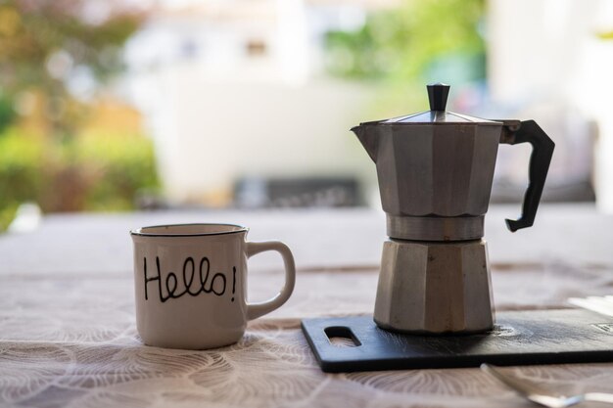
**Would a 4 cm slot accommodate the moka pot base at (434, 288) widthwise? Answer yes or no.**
No.

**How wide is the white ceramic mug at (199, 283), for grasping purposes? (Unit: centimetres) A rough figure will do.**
12 cm.

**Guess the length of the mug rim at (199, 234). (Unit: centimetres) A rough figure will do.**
9 cm.

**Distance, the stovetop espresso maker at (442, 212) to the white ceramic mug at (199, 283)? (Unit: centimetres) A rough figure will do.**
19 cm.

